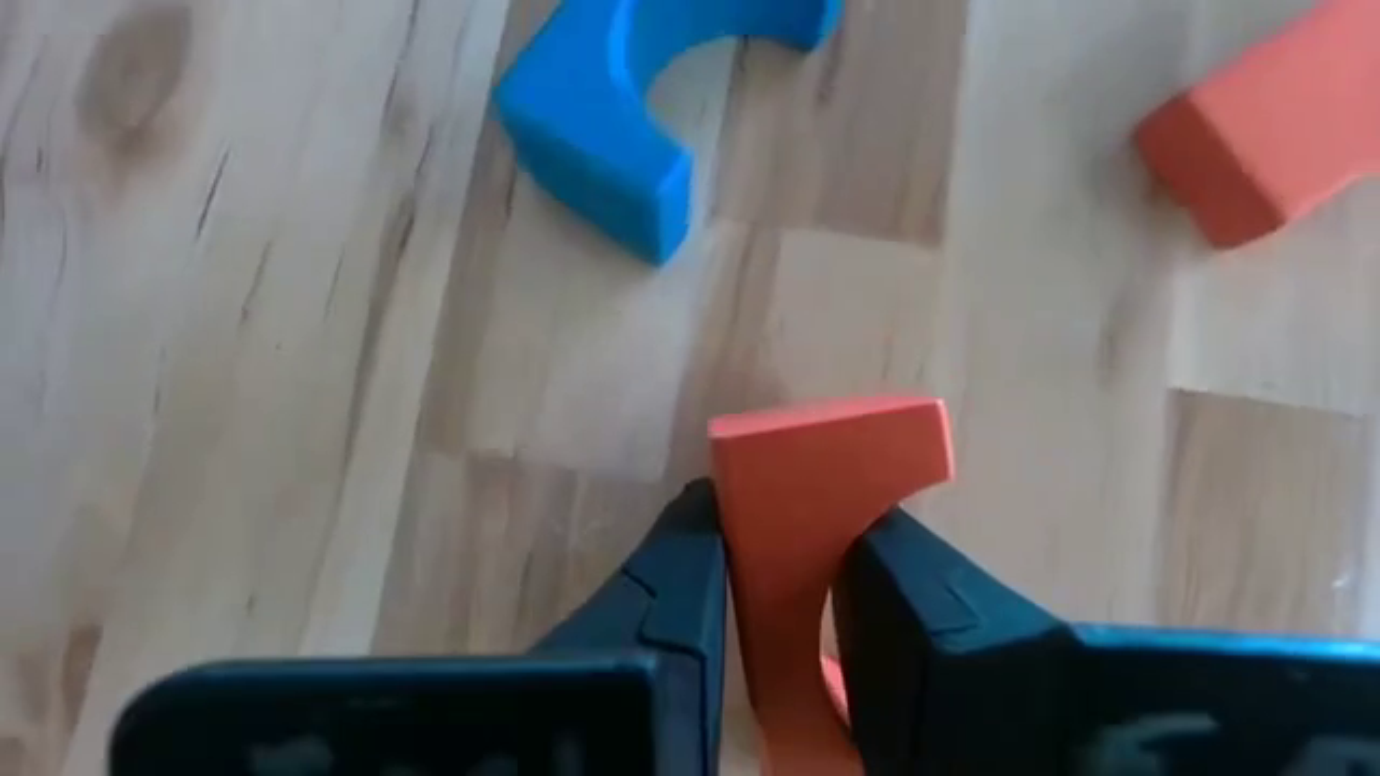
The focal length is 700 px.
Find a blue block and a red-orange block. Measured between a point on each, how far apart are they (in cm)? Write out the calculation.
Blue block: pixel (596, 151), depth ≈ 10.1 cm
Red-orange block: pixel (1258, 143), depth ≈ 11.9 cm
Gap in the image plane ≈ 11.1 cm
Depth gap = 11.9 - 10.1 = 1.8 cm
Distance = √(gap in the image plane² + depth gap²) = √(11.1² + 1.8²) = 11.2 cm
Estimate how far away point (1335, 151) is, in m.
0.120
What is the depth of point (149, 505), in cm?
11.8
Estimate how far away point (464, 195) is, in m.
0.128
